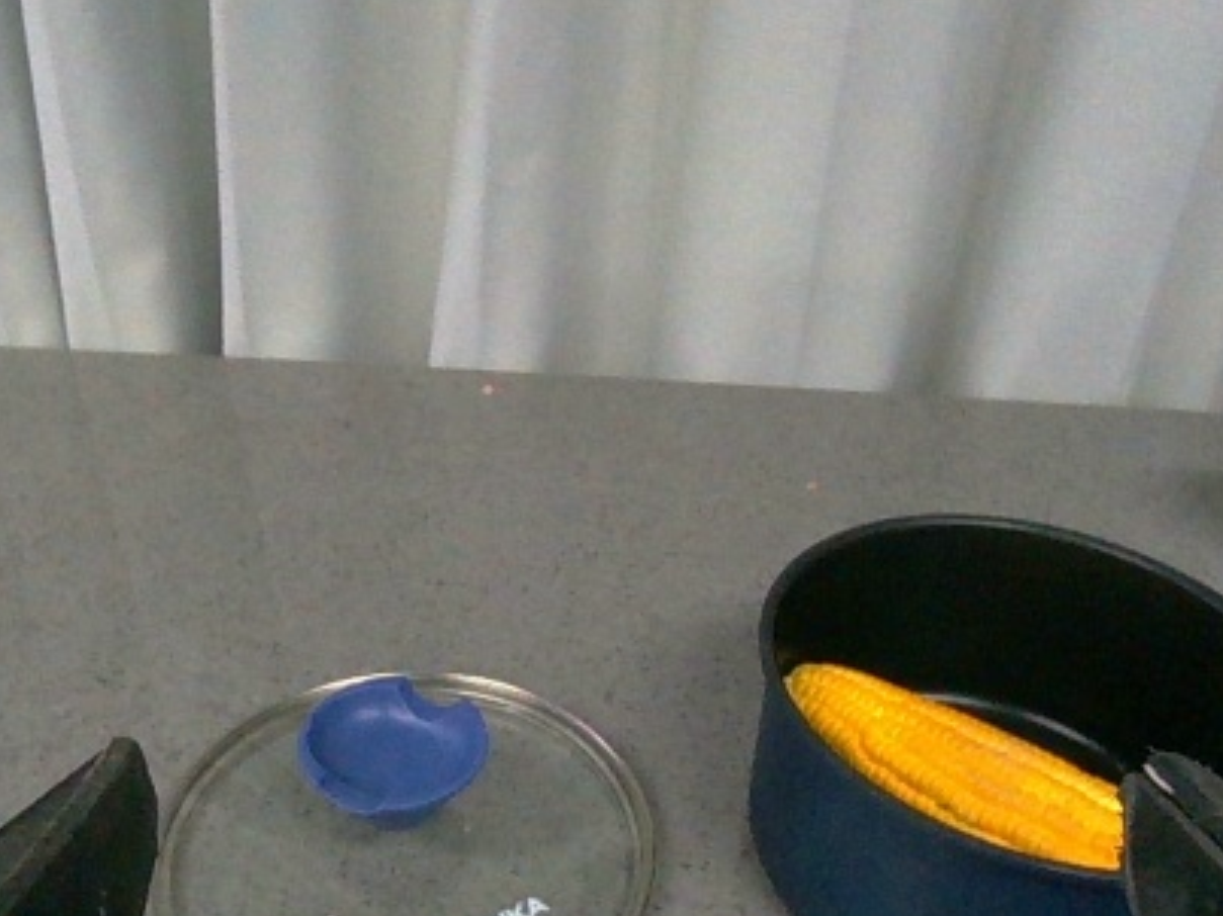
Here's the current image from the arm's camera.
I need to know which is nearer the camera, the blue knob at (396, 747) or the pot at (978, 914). The pot.
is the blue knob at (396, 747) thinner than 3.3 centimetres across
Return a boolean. False
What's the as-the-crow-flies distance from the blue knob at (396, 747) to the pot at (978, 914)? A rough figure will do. About 18 centimetres.
